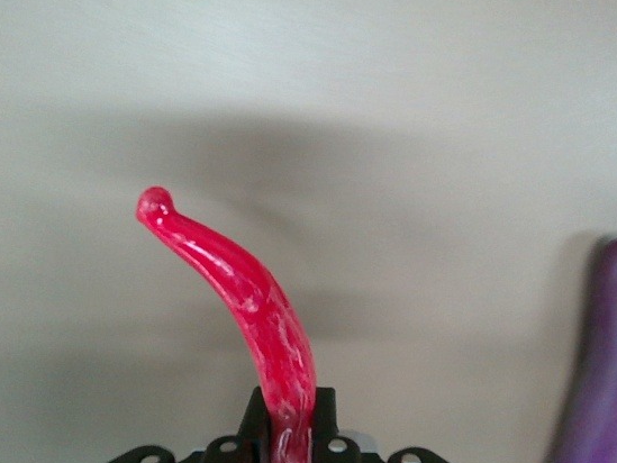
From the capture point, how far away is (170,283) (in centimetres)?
23.5

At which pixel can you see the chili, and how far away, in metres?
(252,300), 0.143 metres

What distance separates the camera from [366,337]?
0.261 metres

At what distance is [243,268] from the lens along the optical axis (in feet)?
0.472

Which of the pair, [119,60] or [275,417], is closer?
[275,417]

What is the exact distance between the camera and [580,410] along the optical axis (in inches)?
10.42

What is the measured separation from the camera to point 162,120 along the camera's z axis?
0.211 m

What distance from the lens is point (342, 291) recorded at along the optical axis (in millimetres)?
249

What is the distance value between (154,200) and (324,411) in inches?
3.43

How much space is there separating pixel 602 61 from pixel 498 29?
6.3 cm

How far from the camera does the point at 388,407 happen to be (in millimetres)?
279

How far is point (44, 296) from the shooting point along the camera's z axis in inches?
9.01

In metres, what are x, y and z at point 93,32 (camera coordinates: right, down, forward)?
(-0.094, -0.088, 0.196)

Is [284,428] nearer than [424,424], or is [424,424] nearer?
[284,428]

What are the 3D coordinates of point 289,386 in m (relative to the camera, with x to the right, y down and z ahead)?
(-0.006, 0.051, 0.142)

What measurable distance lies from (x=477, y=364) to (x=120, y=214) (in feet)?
0.762

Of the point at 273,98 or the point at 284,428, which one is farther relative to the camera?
the point at 273,98

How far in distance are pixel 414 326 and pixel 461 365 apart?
47 millimetres
